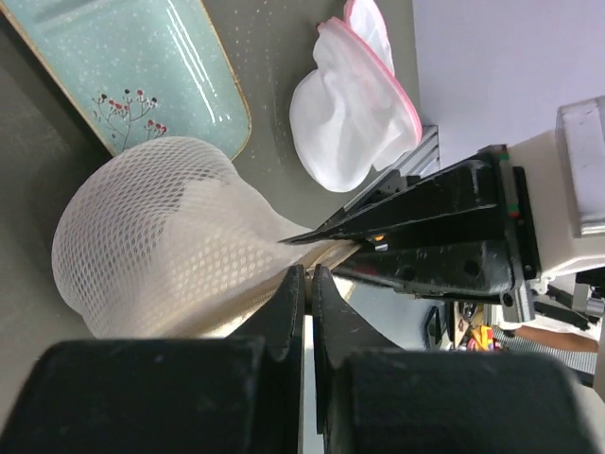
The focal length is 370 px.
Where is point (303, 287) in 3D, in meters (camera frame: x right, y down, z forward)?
(-0.001, 0.019, 0.118)

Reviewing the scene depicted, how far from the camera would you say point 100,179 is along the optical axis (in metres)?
0.219

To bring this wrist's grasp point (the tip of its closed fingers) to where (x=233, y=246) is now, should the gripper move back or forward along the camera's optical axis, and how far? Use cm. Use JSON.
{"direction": "forward", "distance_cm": 3.8}

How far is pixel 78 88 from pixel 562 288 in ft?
4.852

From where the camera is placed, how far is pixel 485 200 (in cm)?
15.6

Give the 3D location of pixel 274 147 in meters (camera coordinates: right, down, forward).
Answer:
(-0.038, -0.093, 0.425)

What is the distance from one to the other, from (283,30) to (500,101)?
480 millimetres

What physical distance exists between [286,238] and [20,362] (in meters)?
0.215

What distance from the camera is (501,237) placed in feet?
0.511

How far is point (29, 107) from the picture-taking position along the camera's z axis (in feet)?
0.786

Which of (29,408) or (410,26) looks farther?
(410,26)

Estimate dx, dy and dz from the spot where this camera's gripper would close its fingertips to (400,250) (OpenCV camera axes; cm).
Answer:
(4.5, -0.8, 3.3)

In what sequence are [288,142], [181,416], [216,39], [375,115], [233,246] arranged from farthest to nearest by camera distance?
[288,142], [375,115], [216,39], [233,246], [181,416]

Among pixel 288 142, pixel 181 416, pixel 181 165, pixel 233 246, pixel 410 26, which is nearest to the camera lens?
pixel 181 416

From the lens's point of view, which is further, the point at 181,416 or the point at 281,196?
the point at 281,196

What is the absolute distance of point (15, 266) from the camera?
0.804 ft

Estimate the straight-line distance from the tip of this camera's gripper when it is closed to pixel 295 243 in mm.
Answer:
49

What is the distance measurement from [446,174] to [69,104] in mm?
256

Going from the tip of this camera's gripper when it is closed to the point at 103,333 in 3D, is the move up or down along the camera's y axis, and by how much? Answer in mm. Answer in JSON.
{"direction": "down", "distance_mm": 41}

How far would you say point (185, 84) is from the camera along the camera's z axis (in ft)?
1.035

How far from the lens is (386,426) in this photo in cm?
2.9

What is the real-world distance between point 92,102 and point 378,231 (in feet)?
0.713

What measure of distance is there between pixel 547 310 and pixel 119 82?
4.914 ft

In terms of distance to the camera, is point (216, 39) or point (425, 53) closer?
point (216, 39)

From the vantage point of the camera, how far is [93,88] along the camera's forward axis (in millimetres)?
257

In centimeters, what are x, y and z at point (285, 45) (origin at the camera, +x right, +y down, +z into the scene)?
(-2.4, -20.6, 41.7)

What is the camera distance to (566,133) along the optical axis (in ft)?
0.450
